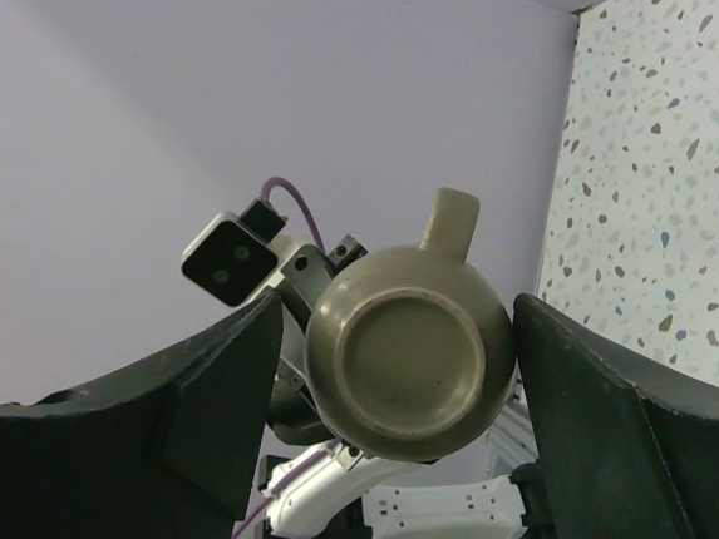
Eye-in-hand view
What's the spacing between the jaw tips and the beige cup (centimetres)? 2.3 centimeters
